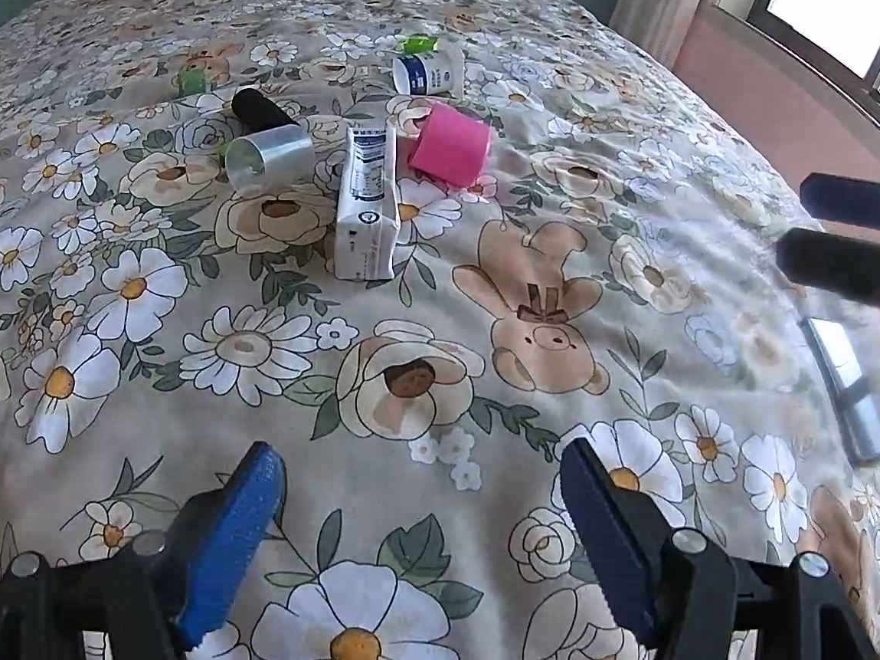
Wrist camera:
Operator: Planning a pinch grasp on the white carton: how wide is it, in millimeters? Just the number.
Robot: 35
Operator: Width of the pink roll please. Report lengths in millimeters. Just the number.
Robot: 55
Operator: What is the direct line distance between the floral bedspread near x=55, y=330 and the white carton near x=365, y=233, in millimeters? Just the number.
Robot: 210
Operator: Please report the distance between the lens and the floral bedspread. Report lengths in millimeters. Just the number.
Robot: 228
